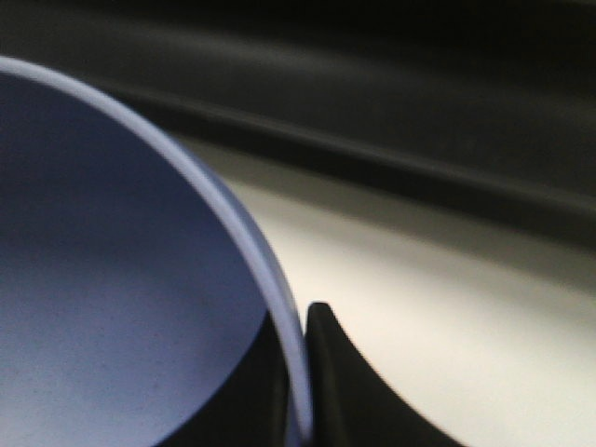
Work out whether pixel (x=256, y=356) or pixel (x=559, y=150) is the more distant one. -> pixel (x=559, y=150)
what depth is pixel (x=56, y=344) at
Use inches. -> about 5.8 in
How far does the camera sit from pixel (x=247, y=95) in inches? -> about 14.2 in
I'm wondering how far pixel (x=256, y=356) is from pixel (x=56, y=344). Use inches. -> about 3.7 in
